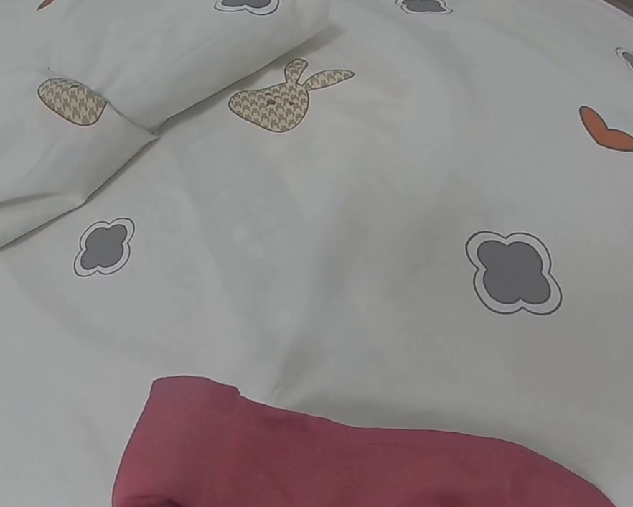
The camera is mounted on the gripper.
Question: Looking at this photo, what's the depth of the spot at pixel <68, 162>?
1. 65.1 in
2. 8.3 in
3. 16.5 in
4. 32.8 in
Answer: 2.

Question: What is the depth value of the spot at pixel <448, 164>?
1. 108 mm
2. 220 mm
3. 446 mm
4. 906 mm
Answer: 2.

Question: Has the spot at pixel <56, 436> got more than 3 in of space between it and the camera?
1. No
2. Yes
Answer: 2.

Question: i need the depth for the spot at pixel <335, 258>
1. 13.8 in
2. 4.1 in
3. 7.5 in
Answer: 3.

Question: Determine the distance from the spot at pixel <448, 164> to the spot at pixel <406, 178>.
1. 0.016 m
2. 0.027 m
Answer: 2.

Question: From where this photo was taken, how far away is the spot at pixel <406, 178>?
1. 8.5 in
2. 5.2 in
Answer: 1.

